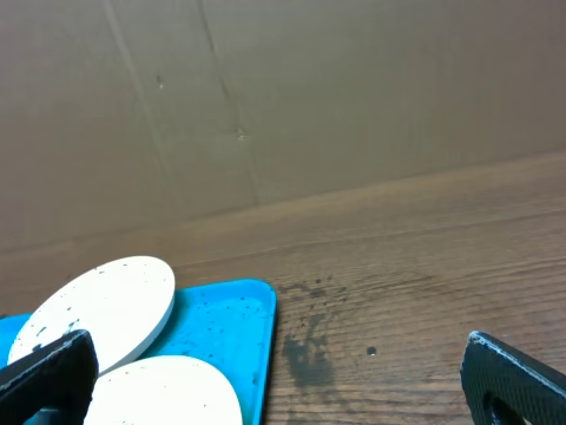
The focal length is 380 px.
[request] Does the left side of the frame lie nearer to the white plate at x=113, y=302 than the right side does?
Options: no | yes
[reply] yes
[request] If you cut the photo in half but wanted to keep the part of the white plate at x=113, y=302, which half would you throw away, right or left?
Options: right | left
[reply] right
